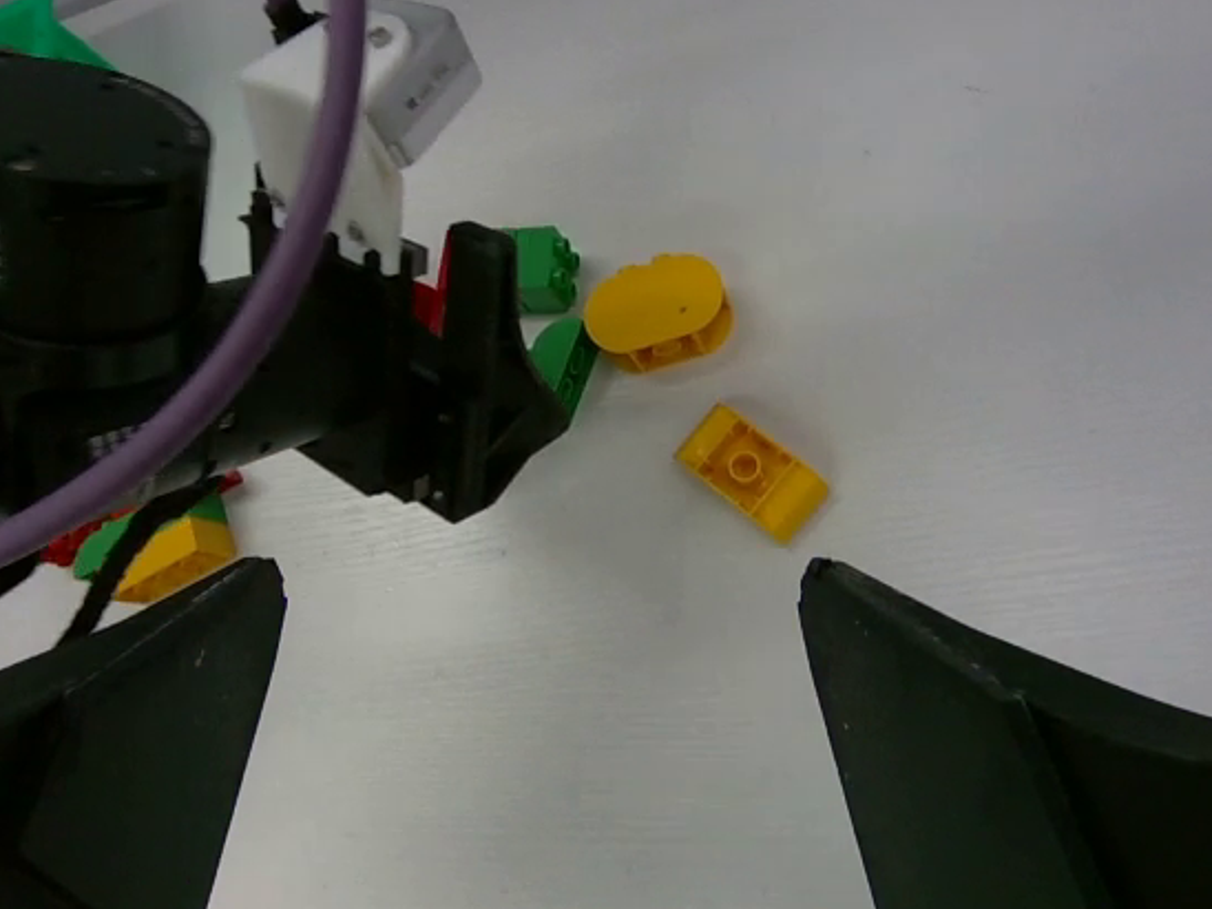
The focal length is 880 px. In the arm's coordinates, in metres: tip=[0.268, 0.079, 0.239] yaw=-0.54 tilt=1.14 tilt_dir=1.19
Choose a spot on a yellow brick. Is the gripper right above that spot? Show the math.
Yellow brick: at (748, 472)
Where the gripper would land: (736, 641)
Gap right in the picture: about 0.011 m
Gap up in the picture: about 0.069 m
Picture right, in the arm's axes = (cos(yaw), sin(yaw)) = (cos(-0.54), sin(-0.54)) = (0.858, -0.514)
Picture up, in the arm's axes = (-sin(yaw), cos(yaw)) = (0.514, 0.858)
Move = gap right * picture right + gap up * picture up = 0.011 * (0.858, -0.514) + 0.069 * (0.514, 0.858) = (0.045, 0.054) m
Goal = tip + move = (0.268, 0.079) + (0.045, 0.054) = (0.313, 0.133) m
Length of the move = sqrt(0.045^2 + 0.054^2) = 0.070 m
Lined up (within 0.02 m)? 0.070 >= 0.02, so no
